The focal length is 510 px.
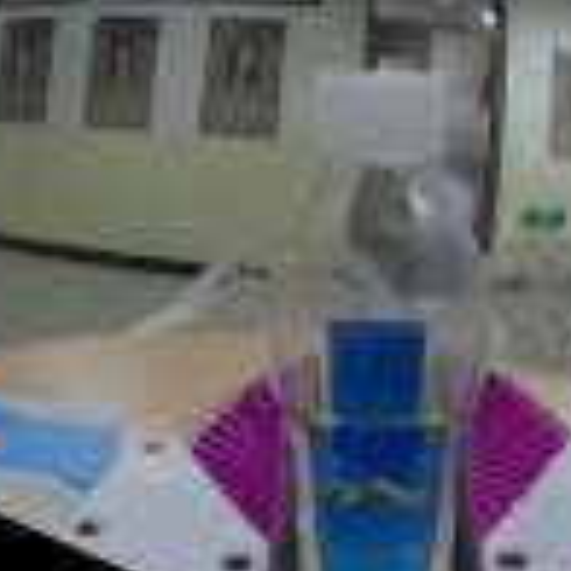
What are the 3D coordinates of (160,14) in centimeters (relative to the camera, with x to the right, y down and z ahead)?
(-129.3, -246.5, 426.6)

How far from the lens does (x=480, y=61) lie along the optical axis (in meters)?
4.335

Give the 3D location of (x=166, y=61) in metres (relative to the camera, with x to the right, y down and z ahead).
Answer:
(-1.193, -2.023, 4.387)

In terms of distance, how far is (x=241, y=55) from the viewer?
171.47 inches

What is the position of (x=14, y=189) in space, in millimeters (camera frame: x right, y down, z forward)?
(-2925, -825, 4811)

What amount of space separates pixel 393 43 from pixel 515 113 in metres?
1.403

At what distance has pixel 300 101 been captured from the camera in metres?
4.478

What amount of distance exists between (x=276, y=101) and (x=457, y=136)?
5.847 ft

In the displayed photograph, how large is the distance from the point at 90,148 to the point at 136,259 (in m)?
1.164

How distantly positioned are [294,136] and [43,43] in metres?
2.833

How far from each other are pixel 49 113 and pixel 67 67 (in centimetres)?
49.8

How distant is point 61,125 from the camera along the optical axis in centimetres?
460.5

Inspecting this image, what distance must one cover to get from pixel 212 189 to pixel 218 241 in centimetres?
49.1

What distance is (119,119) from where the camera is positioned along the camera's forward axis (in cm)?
455.0

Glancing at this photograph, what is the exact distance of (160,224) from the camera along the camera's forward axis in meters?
4.773

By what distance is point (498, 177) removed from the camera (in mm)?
4593

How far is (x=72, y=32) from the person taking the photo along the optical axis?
4.353 meters

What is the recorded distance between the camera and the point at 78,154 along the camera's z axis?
15.294 feet
